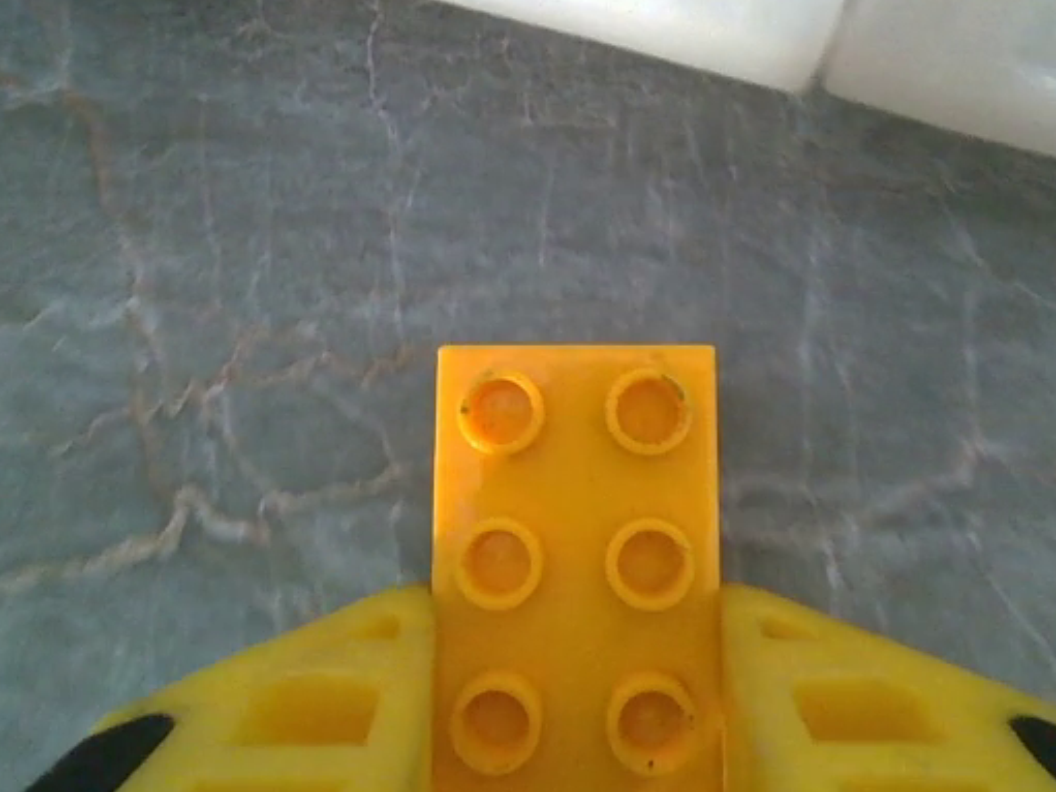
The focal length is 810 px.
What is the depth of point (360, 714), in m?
0.071
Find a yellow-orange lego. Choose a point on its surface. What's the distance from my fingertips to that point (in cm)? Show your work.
Where the fingertips would meet: pixel (590, 630), depth ≈ 9.3 cm
Yellow-orange lego: pixel (575, 549), depth ≈ 8.5 cm
Forward = object depth - fingertip depth = 8.5 - 9.3 = -0.8 cm
Right of the fingertips ≈ -0.2 cm
Down from the fingertips ≈ -1.2 cm
Distance = sqrt(forward^2 + right^2 + down^2) = sqrt((-0.8)^2 + (-0.2)^2 + (-1.2)^2) = 1.5 cm
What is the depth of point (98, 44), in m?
0.119
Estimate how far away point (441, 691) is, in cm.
6.8
